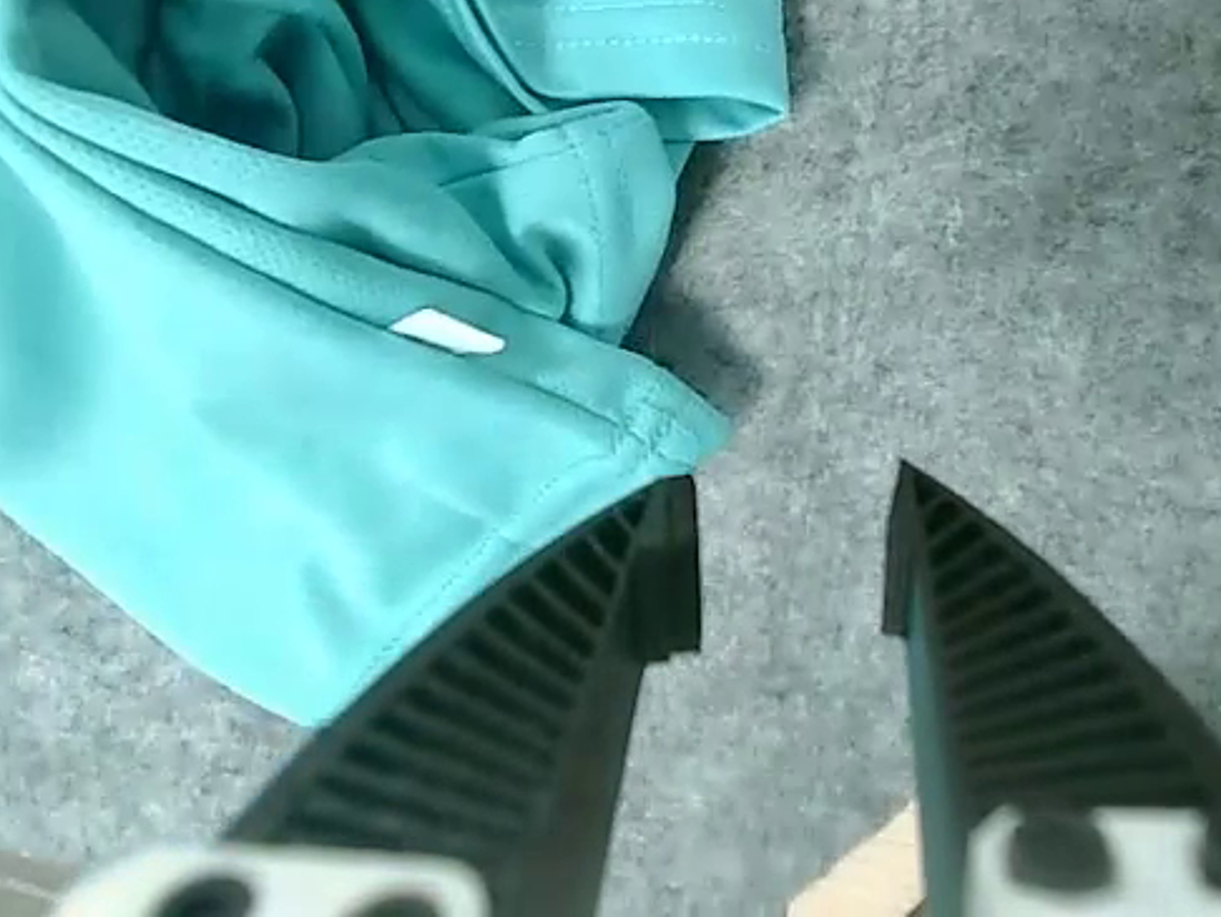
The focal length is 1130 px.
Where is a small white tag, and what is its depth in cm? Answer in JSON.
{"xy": [425, 325], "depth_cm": 18.0}
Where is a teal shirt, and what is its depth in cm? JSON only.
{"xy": [320, 74], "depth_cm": 19.7}
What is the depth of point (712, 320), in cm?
23.1
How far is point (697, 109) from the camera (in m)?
0.207
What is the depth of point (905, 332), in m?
0.224
